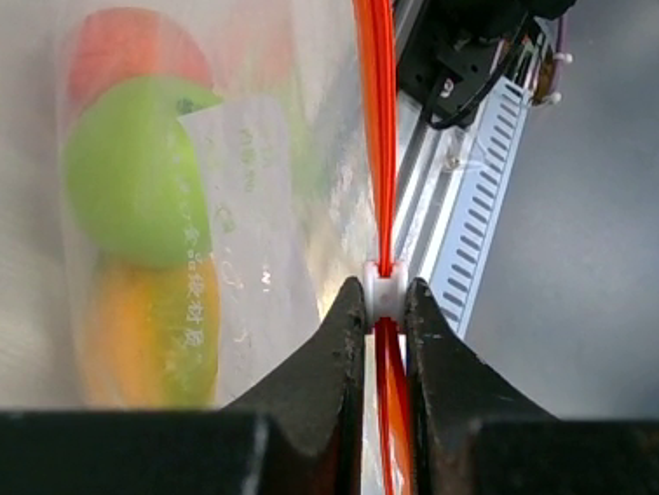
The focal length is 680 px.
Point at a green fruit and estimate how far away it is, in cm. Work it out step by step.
Pixel: (131, 169)
Edge pixels: (64, 165), (200, 174)
Apparent span = √((200 - 64)² + (174 - 165)²) = 136 px
True span ≈ 6.3 cm
Distance = focal length · true span / apparent span = 680 · 6.3 / 136 = 31.5 cm
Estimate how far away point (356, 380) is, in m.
0.09
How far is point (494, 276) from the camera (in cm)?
49.4
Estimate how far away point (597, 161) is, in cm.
59.3
